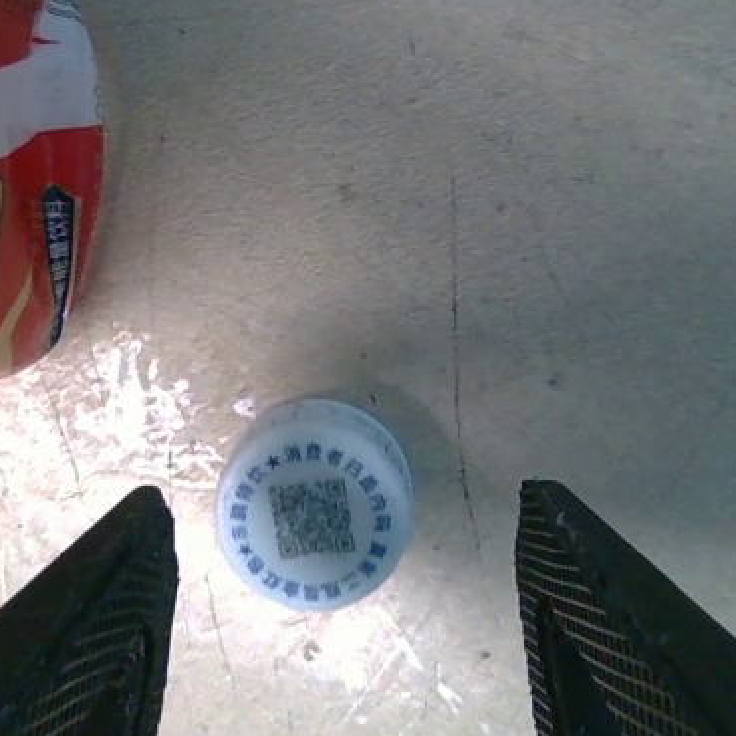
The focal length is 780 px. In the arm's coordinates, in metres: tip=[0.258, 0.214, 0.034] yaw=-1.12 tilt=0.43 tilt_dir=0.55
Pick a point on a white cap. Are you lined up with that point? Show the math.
White cap: at (316, 496)
Spot straight below the gripper: (351, 492)
Offset right in the image ~ -0.005 m
Offset up in the image ~ -0.001 m
Image right, in the arm's axes = (cos(yaw), sin(yaw)) = (cos(-1.12), sin(-1.12)) = (0.436, -0.900)
Image up, in the arm's axes = (-sin(yaw), cos(yaw)) = (0.900, 0.436)
Move = offset right * image right + offset up * image up = -0.005 * (0.436, -0.900) + (-0.001) * (0.900, 0.436) = (-0.003, 0.004) m
Goal = tip + move = (0.258, 0.214) + (-0.003, 0.004) = (0.255, 0.218) m
Length of the move = sqrt((-0.003)**2 + 0.004**2) = 0.005 m
Lined up (within 0.02 m)? 0.005 < 0.02, so yes
